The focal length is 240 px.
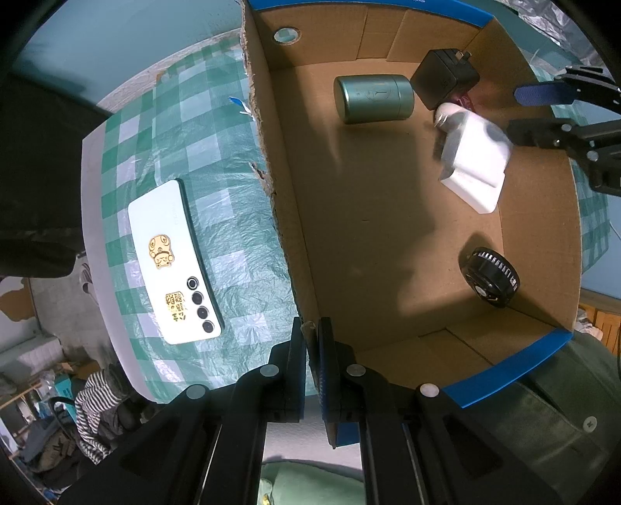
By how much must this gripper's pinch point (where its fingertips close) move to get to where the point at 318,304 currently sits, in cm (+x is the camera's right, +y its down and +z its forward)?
(0.8, 0.3, 8.0)

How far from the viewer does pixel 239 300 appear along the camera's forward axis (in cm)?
21.4

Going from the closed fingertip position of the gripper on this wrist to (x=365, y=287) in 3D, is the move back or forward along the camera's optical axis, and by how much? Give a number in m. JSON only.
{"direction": "forward", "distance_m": 0.078}

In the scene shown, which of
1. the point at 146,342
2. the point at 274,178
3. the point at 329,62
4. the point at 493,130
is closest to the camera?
the point at 274,178

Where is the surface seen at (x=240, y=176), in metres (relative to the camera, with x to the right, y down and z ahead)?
(-0.063, -0.077, 0.201)

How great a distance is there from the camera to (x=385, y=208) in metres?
0.20

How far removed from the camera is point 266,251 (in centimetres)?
20.9

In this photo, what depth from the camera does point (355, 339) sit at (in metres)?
0.21

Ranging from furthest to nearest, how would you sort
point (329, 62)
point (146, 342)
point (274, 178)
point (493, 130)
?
point (146, 342), point (329, 62), point (493, 130), point (274, 178)

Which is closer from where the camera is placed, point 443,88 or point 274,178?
point 274,178

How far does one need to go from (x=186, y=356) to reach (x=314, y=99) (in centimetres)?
29.7

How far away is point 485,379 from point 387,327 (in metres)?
0.11

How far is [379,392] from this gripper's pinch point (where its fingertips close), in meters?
0.07

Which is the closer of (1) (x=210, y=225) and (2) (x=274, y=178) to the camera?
(2) (x=274, y=178)

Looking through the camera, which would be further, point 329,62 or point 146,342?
point 146,342

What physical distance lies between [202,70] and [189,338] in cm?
29.8

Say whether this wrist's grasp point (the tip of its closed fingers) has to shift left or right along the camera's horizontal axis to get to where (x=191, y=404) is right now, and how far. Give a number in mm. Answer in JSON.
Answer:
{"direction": "left", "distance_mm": 37}

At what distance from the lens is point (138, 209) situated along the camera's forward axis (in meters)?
0.20

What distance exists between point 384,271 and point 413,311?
51mm

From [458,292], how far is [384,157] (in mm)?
152

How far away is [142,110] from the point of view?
19.1 centimetres

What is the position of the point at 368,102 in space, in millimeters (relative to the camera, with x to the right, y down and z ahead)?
(47, -126, 154)

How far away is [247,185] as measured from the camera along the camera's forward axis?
202mm

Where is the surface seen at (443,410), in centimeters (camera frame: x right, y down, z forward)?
(4.2, 4.6, 5.4)

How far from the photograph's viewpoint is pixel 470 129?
0.502 ft

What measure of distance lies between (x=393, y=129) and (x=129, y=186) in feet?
0.94

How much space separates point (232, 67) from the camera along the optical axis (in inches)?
7.27
